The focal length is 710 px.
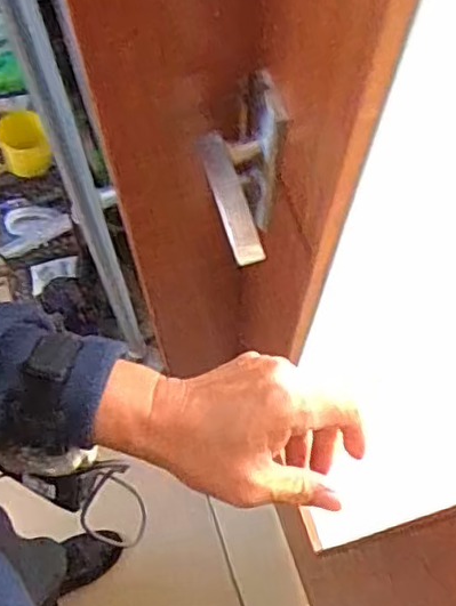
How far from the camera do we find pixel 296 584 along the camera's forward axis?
1297 mm

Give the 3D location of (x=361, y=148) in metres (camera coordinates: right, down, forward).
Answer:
(0.078, -0.090, 0.425)

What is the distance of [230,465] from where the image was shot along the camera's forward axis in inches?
15.17

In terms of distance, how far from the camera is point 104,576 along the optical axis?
4.396 feet

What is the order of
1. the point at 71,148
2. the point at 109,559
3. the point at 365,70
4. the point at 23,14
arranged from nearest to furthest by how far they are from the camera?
1. the point at 365,70
2. the point at 23,14
3. the point at 71,148
4. the point at 109,559

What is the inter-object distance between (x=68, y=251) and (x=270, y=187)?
0.924 meters

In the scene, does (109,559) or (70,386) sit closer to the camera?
(70,386)

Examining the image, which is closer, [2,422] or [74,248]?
[2,422]

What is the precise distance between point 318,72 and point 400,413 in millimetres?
713

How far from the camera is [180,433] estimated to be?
0.395 m

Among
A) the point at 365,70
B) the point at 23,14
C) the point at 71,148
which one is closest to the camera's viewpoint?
the point at 365,70

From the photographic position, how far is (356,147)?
42.4 centimetres

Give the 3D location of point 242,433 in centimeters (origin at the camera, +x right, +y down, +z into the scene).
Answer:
(0.8, 7.2, 38.6)

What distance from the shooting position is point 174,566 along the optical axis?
4.397 ft

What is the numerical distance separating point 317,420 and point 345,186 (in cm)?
16.2

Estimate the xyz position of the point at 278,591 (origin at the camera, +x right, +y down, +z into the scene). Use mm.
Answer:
(95, 548, 1310)

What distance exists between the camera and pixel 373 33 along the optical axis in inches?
13.75

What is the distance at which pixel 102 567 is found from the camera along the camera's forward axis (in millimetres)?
1339

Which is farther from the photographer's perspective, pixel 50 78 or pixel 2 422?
pixel 50 78

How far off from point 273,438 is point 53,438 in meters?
0.127

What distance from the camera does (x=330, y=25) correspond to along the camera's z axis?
39.5cm

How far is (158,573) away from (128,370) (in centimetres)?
104.3

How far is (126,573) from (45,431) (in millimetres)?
1059
